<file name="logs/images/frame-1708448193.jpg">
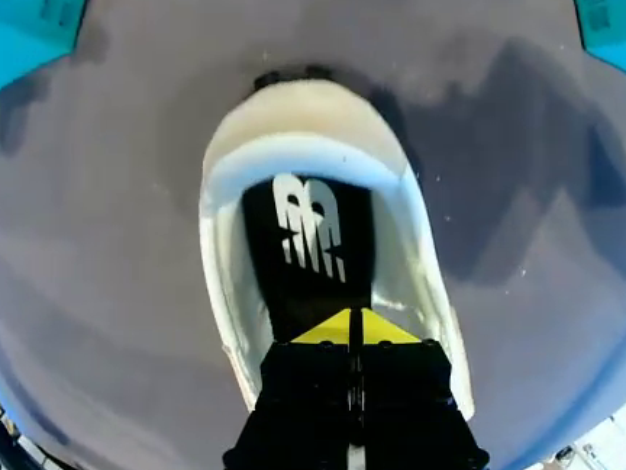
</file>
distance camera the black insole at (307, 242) 5.8 in
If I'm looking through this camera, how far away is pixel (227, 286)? 4.4 in
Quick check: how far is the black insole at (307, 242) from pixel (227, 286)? 1.9 in
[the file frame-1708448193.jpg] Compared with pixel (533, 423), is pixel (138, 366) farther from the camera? No
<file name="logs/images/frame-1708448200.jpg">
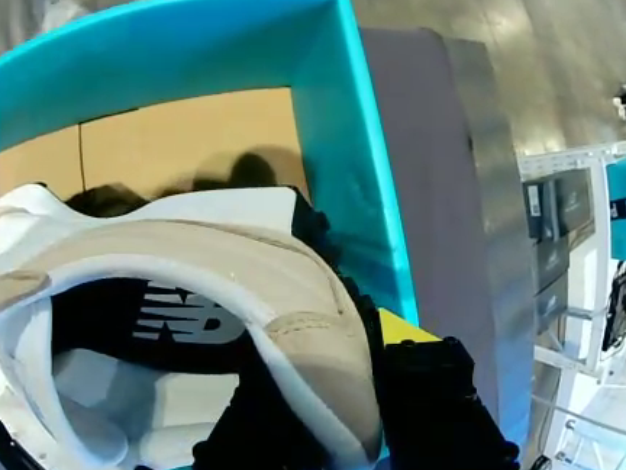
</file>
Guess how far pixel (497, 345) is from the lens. 14.8 in
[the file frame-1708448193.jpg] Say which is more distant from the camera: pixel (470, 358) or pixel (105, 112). Pixel (470, 358)
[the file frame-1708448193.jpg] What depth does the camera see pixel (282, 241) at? 5.8 in
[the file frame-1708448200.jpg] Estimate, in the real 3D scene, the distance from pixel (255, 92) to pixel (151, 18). 5.7 in
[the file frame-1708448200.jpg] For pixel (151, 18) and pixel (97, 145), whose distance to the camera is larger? Pixel (97, 145)
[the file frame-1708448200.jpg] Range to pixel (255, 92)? 10.0 in
